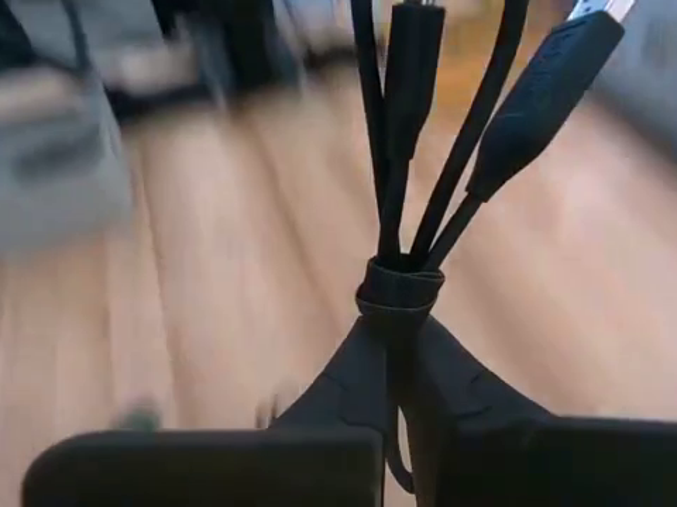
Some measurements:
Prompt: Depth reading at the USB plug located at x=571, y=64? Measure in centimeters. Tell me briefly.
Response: 8.7 centimetres or so.

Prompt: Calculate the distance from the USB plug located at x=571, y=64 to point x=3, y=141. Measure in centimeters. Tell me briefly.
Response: Best guess: 57.5 centimetres.

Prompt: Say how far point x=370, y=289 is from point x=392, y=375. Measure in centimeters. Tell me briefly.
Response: Roughly 1.8 centimetres.

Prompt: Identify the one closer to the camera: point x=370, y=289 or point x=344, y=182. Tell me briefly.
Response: That's point x=370, y=289.

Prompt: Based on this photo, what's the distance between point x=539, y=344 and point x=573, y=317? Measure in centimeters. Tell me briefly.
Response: Around 3.9 centimetres, point to point.

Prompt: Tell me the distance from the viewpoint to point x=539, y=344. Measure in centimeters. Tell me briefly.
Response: That's 35.1 centimetres.

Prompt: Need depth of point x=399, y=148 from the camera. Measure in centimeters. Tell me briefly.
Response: 9.1 centimetres.

